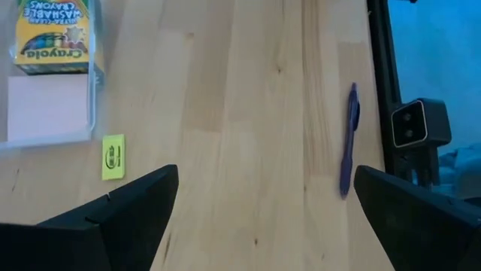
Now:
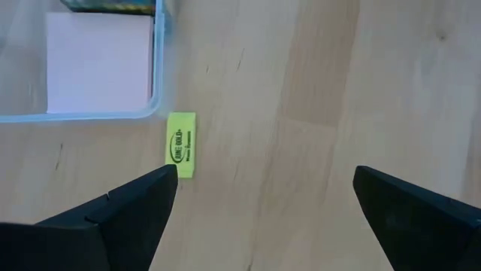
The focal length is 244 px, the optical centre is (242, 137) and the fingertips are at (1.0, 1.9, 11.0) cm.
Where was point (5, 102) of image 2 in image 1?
out of view
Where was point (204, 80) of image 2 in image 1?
[129, 112]
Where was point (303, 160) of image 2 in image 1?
[200, 157]
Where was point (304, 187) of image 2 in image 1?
[202, 175]
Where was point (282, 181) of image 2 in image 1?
[187, 173]
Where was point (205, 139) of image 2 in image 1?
[131, 151]
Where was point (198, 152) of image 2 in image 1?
[126, 160]
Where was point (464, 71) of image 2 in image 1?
[294, 89]
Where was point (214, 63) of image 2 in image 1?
[135, 100]
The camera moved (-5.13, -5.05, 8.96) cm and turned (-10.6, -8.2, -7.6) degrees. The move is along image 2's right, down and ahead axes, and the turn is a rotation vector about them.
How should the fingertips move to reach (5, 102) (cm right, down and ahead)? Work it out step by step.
Match in image 1: out of view, so can't triangulate
Depth by eye: about 19.5 cm
Right of the camera: about -19.2 cm
Down from the camera: about -2.9 cm
Offset = (right, down, depth) - fingertips = (-19.2, -2.9, 19.5) - (1.0, 1.9, 11.0) = (-20.2, -4.8, 8.5) cm
Between the fingers? no
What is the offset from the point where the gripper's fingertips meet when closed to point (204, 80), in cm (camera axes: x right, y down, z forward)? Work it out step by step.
Match in image 1: (129, 112)
Lens distortion: small
Corrected for the turn = (129, 112) rotated by (10.6, 8.2, 7.6) degrees = (172, 55)
Parallax in x = 172 - 204 = -32 px
Pixels from centre = 172 - 242 = -70 px
Depth = (focal length * move right - pixels from centre * move ahead) / parallax = (244 * (-5.13) - (-70) * 8.96) / (-32) = (-1251.72 - (-627.2)) / (-32) = -624.52 / (-32) = 19.5 cm
Right of the camera = (x - centre x) * depth / focal length = (204 - 242) * 19.5 / 244 = -3.0 cm
Down from the camera = (y - centre y) * depth / focal length = (80 - 137) * 19.5 / 244 = -4.6 cm
Offset = (right, down, depth) - fingertips = (-3.0, -4.6, 19.5) - (1.0, 1.9, 11.0) = (-4.0, -6.5, 8.5) cm
Between the fingers? no
